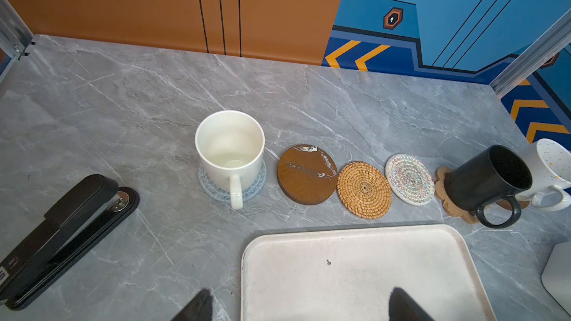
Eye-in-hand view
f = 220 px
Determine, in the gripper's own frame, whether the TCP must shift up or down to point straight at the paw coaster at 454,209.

down

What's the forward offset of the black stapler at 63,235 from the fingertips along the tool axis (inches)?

~5.3 in

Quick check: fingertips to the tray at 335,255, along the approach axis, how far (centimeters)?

~19.2 cm

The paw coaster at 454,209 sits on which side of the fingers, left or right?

right

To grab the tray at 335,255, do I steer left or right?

right

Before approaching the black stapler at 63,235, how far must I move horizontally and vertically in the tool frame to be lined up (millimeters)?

left by 265 mm, down by 79 mm

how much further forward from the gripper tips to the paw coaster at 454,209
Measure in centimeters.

~28.8 cm

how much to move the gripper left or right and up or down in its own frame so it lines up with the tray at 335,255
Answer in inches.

right by 2.2 in, down by 6.6 in

